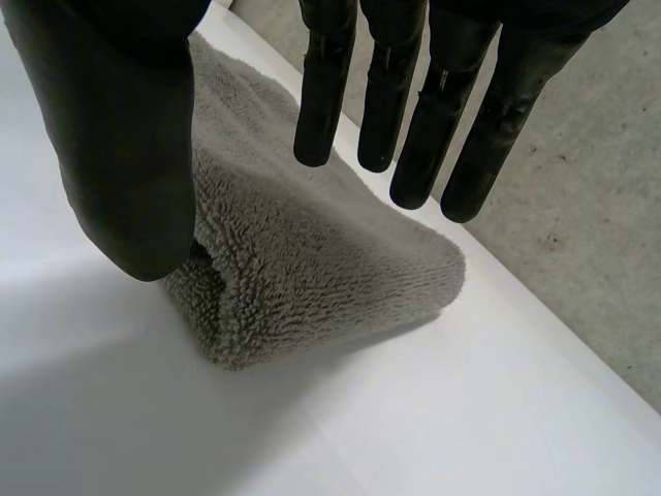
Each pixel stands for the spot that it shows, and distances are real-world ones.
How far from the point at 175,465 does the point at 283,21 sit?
0.860 meters

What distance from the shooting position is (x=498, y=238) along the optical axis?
62.6cm

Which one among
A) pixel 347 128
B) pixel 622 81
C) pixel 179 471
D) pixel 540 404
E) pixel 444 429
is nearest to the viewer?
pixel 179 471

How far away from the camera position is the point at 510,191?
0.612m

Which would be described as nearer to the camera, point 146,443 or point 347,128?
point 146,443

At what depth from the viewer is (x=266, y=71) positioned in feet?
2.125

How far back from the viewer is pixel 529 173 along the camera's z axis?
597 millimetres

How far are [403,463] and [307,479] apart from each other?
51 mm

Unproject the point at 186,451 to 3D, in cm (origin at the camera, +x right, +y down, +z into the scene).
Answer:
(-4.1, 6.0, 11.8)

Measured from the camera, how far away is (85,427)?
4.30 inches

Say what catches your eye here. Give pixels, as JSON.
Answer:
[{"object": "towel", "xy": [310, 257]}]

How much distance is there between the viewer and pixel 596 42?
54.4 cm

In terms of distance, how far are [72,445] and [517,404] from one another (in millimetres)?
255

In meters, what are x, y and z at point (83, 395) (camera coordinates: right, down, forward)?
(-0.069, 0.043, 0.115)

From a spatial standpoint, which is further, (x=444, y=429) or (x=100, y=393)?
(x=444, y=429)

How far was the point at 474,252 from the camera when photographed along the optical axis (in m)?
0.567

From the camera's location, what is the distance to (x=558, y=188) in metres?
0.579
